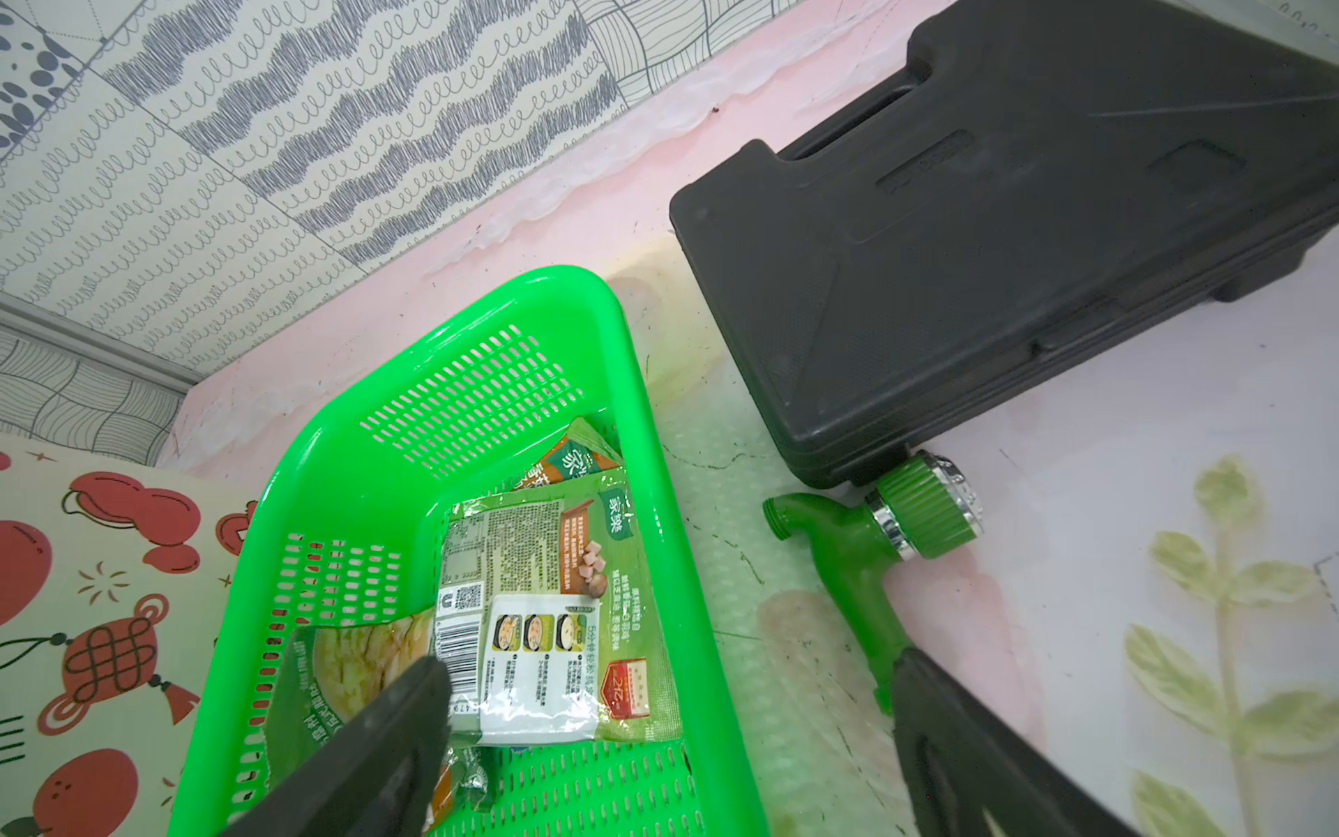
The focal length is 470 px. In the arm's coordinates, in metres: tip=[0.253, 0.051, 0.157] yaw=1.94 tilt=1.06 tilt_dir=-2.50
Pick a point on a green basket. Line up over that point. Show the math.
Green basket: pixel (462, 411)
Spot straight below the gripper: (804, 695)
Offset right in the image ≈ -0.193 m
Offset up in the image ≈ 0.153 m
Image right, in the arm's axes = (cos(yaw), sin(yaw)) = (cos(1.94), sin(1.94)) = (-0.361, 0.933)
Image up, in the arm's axes = (-sin(yaw), cos(yaw)) = (-0.933, -0.361)
Move = offset right · image right + offset up · image up = -0.193 · (-0.361, 0.933) + 0.153 · (-0.933, -0.361) = (-0.073, -0.235) m
Target = tip + move = (0.253, 0.051) + (-0.073, -0.235) = (0.180, -0.184) m
Length of the move = √((-0.073)² + (-0.235)²) = 0.246 m
Lined up to begin with (within 0.02 m)? 0.246 ≥ 0.02, so no
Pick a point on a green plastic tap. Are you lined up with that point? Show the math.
Green plastic tap: pixel (918, 515)
Spot straight below the gripper: (804, 695)
Offset right in the image ≈ 0.060 m
Offset up in the image ≈ 0.058 m
Image right, in the arm's axes = (cos(yaw), sin(yaw)) = (cos(1.94), sin(1.94)) = (-0.361, 0.933)
Image up, in the arm's axes = (-sin(yaw), cos(yaw)) = (-0.933, -0.361)
Move = offset right · image right + offset up · image up = 0.060 · (-0.361, 0.933) + 0.058 · (-0.933, -0.361) = (-0.076, 0.035) m
Target = tip + move = (0.253, 0.051) + (-0.076, 0.035) = (0.177, 0.086) m
Length of the move = √((-0.076)² + 0.035²) = 0.084 m
Lined up (within 0.02 m)? 0.084 ≥ 0.02, so no
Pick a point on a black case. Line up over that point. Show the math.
Black case: pixel (1085, 172)
Spot straight below the gripper: (804, 695)
Offset right in the image ≈ 0.147 m
Offset up in the image ≈ 0.167 m
Image right, in the arm's axes = (cos(yaw), sin(yaw)) = (cos(1.94), sin(1.94)) = (-0.361, 0.933)
Image up, in the arm's axes = (-sin(yaw), cos(yaw)) = (-0.933, -0.361)
Move = offset right · image right + offset up · image up = 0.147 · (-0.361, 0.933) + 0.167 · (-0.933, -0.361) = (-0.209, 0.077) m
Target = tip + move = (0.253, 0.051) + (-0.209, 0.077) = (0.044, 0.128) m
Length of the move = √((-0.209)² + 0.077²) = 0.223 m
Lined up to begin with (within 0.02 m)? 0.223 ≥ 0.02, so no
